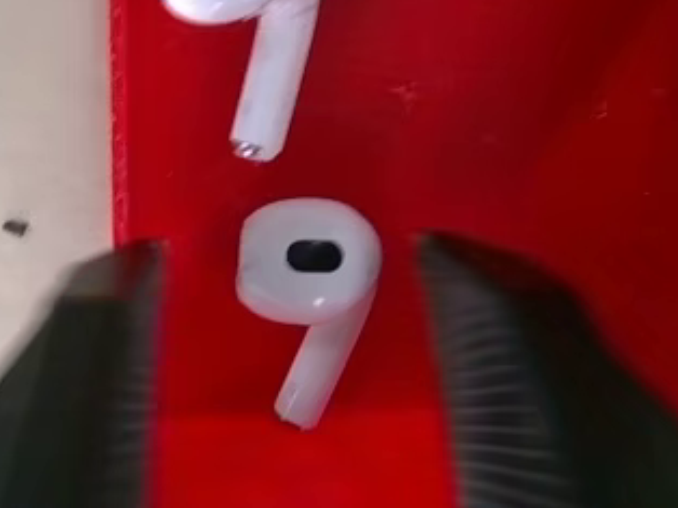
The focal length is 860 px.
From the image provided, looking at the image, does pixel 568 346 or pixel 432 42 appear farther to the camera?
pixel 432 42

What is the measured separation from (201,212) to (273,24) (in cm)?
2.7

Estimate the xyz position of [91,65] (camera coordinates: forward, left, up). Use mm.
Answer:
(110, 33, 25)

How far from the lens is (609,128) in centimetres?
12.1

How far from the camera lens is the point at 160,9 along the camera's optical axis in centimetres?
10.7

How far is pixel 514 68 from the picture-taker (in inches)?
4.62

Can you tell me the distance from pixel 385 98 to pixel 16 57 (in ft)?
0.162

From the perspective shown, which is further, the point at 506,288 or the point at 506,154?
the point at 506,154

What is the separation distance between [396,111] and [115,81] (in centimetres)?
3.8

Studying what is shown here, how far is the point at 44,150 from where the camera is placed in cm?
11.2

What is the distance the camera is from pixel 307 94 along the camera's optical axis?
113 mm

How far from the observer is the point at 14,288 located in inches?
4.60

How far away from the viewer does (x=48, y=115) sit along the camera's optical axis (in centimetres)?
11.1

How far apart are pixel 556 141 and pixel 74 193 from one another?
6.6 centimetres

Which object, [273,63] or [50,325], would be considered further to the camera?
[273,63]

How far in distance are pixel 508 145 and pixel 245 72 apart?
3.8cm

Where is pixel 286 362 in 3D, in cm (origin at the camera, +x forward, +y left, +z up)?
(11.9, 0.7, -1.5)

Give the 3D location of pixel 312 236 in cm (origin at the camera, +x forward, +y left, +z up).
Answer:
(11.0, 0.4, 0.2)

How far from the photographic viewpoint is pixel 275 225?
0.111m

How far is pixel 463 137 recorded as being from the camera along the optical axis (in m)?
0.119
